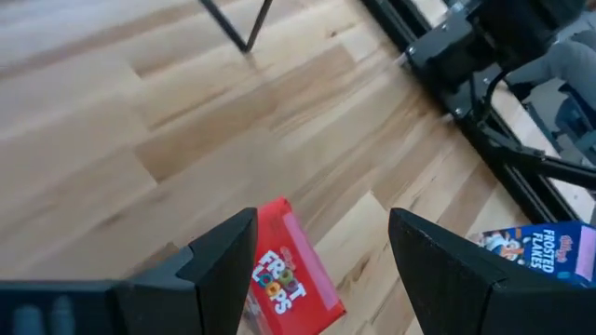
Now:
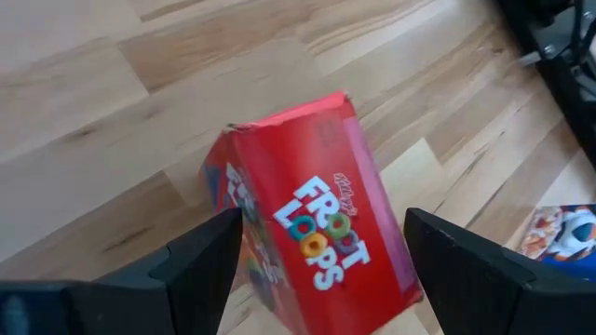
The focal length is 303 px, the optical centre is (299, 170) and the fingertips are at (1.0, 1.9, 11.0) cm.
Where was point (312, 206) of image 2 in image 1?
[269, 267]
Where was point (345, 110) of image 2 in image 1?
[284, 209]
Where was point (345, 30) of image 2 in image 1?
[302, 115]
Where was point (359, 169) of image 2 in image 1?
[295, 243]
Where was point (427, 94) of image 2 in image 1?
[370, 155]
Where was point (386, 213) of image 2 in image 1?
[316, 265]
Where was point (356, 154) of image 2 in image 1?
[292, 234]
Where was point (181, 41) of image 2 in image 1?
[179, 141]
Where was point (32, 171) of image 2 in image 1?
[77, 252]
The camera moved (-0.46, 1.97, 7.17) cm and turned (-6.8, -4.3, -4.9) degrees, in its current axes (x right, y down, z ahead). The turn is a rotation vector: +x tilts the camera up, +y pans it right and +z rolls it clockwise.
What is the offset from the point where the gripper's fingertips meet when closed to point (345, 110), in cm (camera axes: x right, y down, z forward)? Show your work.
In image 1: (284, 209)
Lens distortion: small
With the camera's turn undone = (284, 209) rotated by (6.8, 4.3, 4.9) degrees = (305, 172)
Shift in y = 172 − 110 = 62 px
Pixels from centre = 172 − 170 = 2 px
Depth = (focal length × move down − pixels from centre × move ahead) ÷ shift = (303 × 1.97 − 2 × 7.17) ÷ 62 = (596.91 − 14.34) ÷ 62 = 582.57 ÷ 62 = 9.4 cm
Right of the camera = (x − centre x) × depth ÷ focal length = (345 − 299) × 9.4 ÷ 303 = 1.4 cm
Down from the camera = (y − centre y) × depth ÷ focal length = (110 − 170) × 9.4 ÷ 303 = -1.9 cm
Offset = (right, down, depth) − fingertips = (1.4, -1.9, 9.4) − (1.0, 1.9, 11.0) = (0.4, -3.8, -1.6) cm
If I closed now, would that point be between the fingertips? no
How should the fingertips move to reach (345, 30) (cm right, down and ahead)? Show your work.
In image 1: (302, 115)
Lens distortion: small
With the camera's turn undone = (302, 115) rotated by (6.8, 4.3, 4.9) degrees = (332, 78)
Shift in y = 78 − 30 = 48 px
Pixels from centre = 78 − 170 = -92 px
Depth = (focal length × move down − pixels from centre × move ahead) ÷ shift = (303 × 1.97 − (-92) × 7.17) ÷ 48 = (596.91 − (-659.64)) ÷ 48 = 1256.55 ÷ 48 = 26.2 cm
Right of the camera = (x − centre x) × depth ÷ focal length = (345 − 299) × 26.2 ÷ 303 = 4.0 cm
Down from the camera = (y − centre y) × depth ÷ focal length = (30 − 170) × 26.2 ÷ 303 = -12.1 cm
Offset = (right, down, depth) − fingertips = (4.0, -12.1, 26.2) − (1.0, 1.9, 11.0) = (3.0, -14.0, 15.2) cm
If I closed now, would that point be between the fingertips? no
